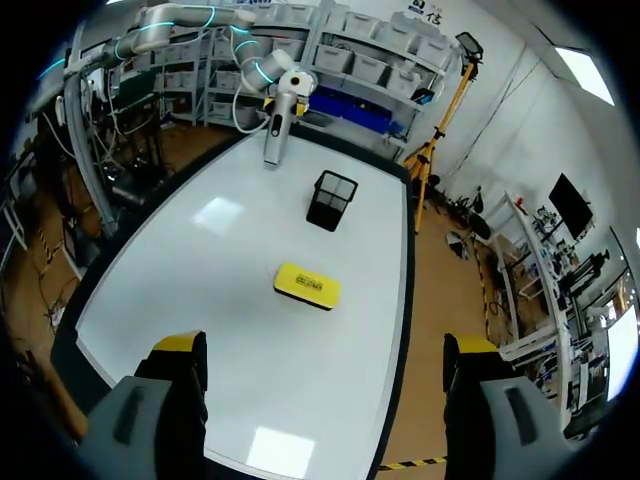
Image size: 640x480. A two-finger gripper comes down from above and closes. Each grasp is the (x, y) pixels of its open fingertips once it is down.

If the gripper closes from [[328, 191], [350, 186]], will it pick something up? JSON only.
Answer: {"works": true}

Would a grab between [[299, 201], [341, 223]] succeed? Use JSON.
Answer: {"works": false, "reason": "misses"}

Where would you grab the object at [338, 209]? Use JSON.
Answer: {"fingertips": [[311, 191], [350, 209]]}

